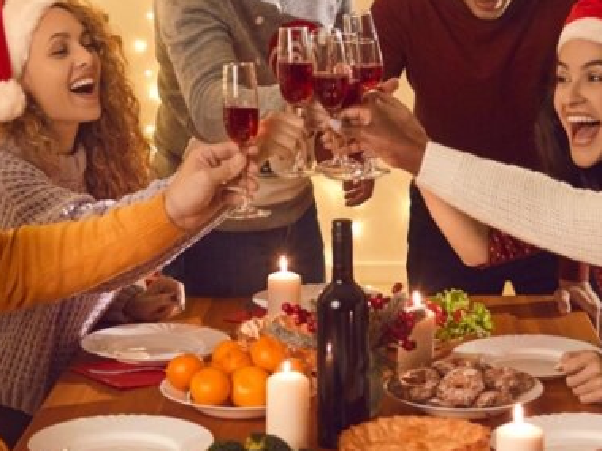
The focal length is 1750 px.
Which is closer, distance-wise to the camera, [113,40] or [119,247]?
[119,247]

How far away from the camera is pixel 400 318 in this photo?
8.15 ft

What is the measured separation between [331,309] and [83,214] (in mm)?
823

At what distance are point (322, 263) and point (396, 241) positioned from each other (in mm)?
2718

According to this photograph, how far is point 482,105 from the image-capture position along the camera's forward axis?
3.67 meters

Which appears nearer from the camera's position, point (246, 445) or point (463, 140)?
point (246, 445)

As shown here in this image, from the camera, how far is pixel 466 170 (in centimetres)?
264

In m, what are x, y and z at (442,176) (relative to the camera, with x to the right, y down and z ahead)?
(0.21, -0.07, 2.63)

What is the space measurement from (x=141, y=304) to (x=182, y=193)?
481mm

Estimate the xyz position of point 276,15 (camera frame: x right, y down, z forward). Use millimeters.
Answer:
(-51, -436, 3626)

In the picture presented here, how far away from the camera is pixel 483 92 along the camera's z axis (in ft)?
12.0

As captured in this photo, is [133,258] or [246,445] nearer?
[246,445]

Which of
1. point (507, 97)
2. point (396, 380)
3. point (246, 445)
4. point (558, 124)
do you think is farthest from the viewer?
point (507, 97)

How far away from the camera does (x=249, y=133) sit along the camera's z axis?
257 cm

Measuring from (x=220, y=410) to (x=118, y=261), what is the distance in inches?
13.9

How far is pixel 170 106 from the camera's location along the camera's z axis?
149 inches

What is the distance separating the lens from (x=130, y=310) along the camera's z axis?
3.08 m

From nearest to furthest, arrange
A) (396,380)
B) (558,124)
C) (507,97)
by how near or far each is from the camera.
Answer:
(396,380) → (558,124) → (507,97)

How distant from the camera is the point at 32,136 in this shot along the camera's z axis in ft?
10.1

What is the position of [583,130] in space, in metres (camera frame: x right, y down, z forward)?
(0.47, -0.16, 2.94)

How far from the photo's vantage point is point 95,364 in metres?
2.73

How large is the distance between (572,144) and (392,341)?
640mm

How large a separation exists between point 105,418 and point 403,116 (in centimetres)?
72
